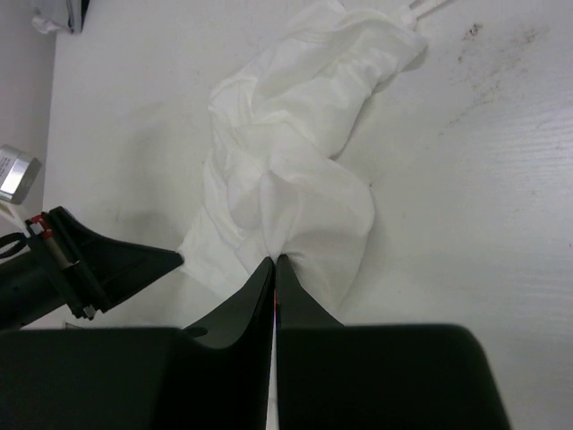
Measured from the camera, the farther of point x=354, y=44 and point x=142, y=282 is point x=142, y=282.
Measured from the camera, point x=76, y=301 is 11.3 in away.
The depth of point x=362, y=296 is 10.0 in.
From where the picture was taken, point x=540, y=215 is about 7.6 in away.
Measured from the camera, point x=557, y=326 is 7.3 in away.
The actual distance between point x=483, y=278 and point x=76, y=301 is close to 12.0 in.
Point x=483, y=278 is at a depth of 8.2 in.
